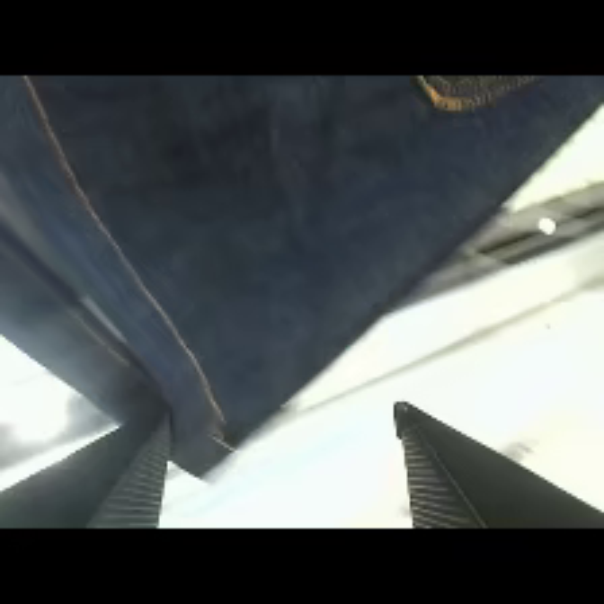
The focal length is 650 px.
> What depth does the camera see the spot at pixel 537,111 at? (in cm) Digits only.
24.2
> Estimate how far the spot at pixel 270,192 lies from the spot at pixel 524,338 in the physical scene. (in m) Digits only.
0.182
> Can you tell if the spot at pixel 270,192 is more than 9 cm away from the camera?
Yep
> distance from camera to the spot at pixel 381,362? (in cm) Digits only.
28.5
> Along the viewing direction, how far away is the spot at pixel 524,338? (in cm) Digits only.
32.4
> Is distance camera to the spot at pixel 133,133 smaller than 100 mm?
Nope
